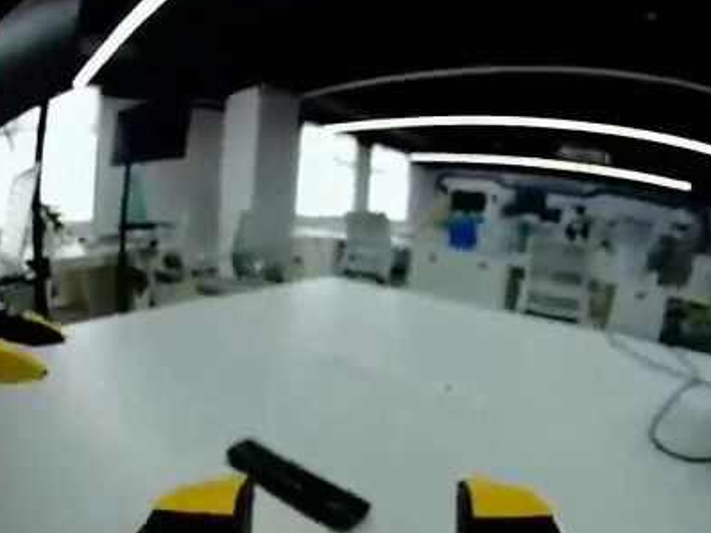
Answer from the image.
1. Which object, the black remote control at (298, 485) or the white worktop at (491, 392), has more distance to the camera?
the white worktop
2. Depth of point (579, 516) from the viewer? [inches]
approx. 9.8 inches
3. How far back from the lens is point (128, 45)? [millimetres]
approx. 2721 millimetres
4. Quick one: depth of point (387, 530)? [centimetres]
approx. 25.1 centimetres
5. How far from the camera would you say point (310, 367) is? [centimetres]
approx. 57.2 centimetres
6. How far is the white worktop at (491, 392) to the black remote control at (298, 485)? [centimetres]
approx. 34.0 centimetres
